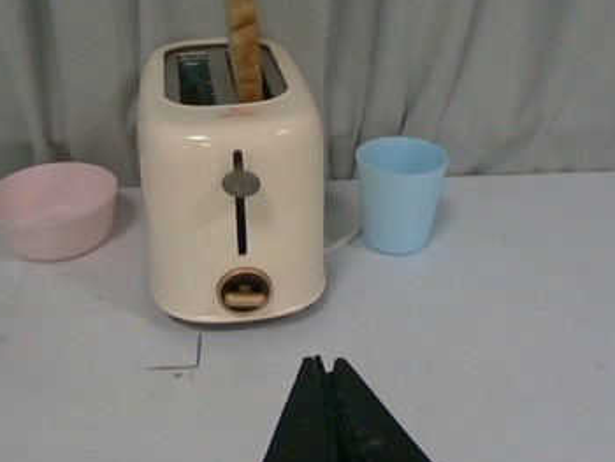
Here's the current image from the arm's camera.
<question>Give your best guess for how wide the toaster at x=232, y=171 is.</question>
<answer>The toaster at x=232, y=171: about 12.5 cm.</answer>
